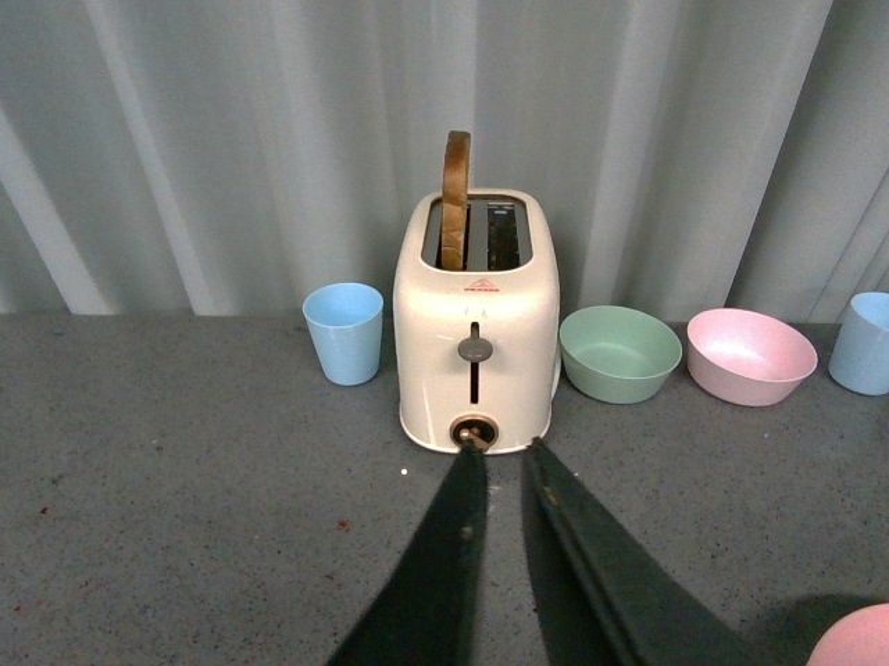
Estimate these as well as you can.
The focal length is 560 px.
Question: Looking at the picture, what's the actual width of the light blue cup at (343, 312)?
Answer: 6.7 cm

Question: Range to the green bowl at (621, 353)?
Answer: 60.6 cm

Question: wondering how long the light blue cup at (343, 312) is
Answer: 10.5 cm

